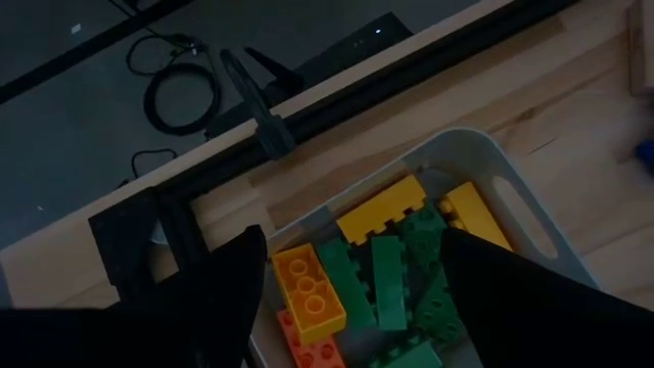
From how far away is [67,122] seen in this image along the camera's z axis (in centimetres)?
129.9

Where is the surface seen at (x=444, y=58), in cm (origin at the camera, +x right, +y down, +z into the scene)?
(9.3, -10.3, 26.6)

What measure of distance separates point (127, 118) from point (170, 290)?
144.6cm

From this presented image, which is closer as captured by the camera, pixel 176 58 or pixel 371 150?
pixel 371 150

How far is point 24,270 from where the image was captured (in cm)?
29.7

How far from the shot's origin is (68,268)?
29.2 cm

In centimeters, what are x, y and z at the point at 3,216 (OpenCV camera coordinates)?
(-126.6, 11.3, 127.4)

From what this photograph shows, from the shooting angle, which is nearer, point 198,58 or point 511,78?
point 511,78

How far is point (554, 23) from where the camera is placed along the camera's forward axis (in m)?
0.273

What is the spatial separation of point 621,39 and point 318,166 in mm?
267

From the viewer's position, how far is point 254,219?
0.279 m

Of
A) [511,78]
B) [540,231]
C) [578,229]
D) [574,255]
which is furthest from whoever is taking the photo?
[511,78]

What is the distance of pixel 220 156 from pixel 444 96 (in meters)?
0.193

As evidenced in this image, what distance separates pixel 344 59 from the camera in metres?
0.662

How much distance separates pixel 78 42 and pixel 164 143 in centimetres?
60.6

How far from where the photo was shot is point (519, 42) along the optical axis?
0.275m

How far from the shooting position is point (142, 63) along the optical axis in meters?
1.293

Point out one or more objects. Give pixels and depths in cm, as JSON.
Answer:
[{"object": "grey bin", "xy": [531, 210], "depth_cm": 18.5}, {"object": "yellow brick", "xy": [380, 208], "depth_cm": 23.3}, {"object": "orange-yellow brick", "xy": [307, 291], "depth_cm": 22.2}]
